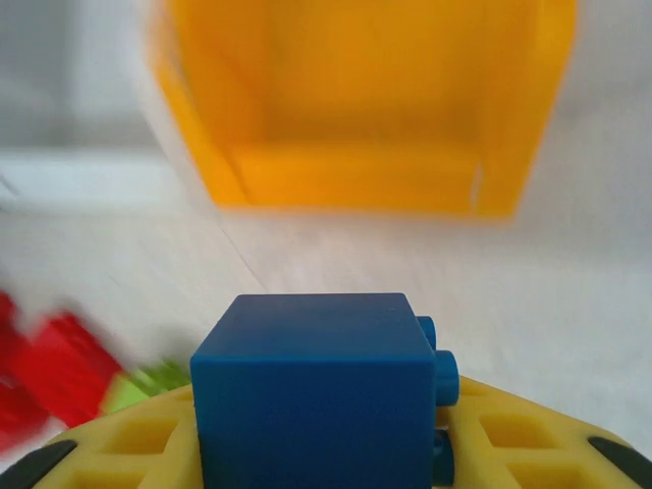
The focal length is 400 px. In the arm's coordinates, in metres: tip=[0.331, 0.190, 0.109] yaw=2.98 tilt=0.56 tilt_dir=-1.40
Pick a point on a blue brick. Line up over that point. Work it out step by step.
Blue brick: at (316, 386)
Where the gripper would land: (327, 396)
Offset right in the picture ≈ 0.005 m (measured in the arm's xy plane; from this camera angle, the point appears left of the landing spot)
Offset up in the picture ≈ 0.012 m
Picture right, in the arm's axes = (cos(yaw), sin(yaw)) = (cos(2.98), sin(2.98)) = (-0.987, 0.161)
Picture up, in the arm's axes = (-sin(yaw), cos(yaw)) = (-0.161, -0.987)
Move = offset right * picture right + offset up * picture up = 0.005 * (-0.987, 0.161) + 0.012 * (-0.161, -0.987) = (-0.007, -0.011) m
Goal = tip + move = (0.331, 0.190) + (-0.007, -0.011) = (0.324, 0.179) m
Length of the move = sqrt((-0.007)^2 + (-0.011)^2) = 0.013 m
Lined up before moving (within 0.02 m)? 0.013 < 0.02, so yes
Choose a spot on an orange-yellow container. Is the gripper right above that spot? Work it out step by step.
Orange-yellow container: at (349, 104)
Where the gripper would land: (327, 396)
Offset right in the picture ≈ -0.005 m (measured in the arm's xy plane; from this camera angle, the point appears right of the landing spot)
Offset up in the picture ≈ 0.108 m
Picture right, in the arm's axes = (cos(yaw), sin(yaw)) = (cos(2.98), sin(2.98)) = (-0.987, 0.161)
Picture up, in the arm's axes = (-sin(yaw), cos(yaw)) = (-0.161, -0.987)
Move = offset right * picture right + offset up * picture up = -0.005 * (-0.987, 0.161) + 0.108 * (-0.161, -0.987) = (-0.012, -0.107) m
Goal = tip + move = (0.331, 0.190) + (-0.012, -0.107) = (0.319, 0.083) m
Length of the move = sqrt((-0.012)^2 + (-0.107)^2) = 0.108 m
Lined up (within 0.02 m)? 0.108 >= 0.02, so no
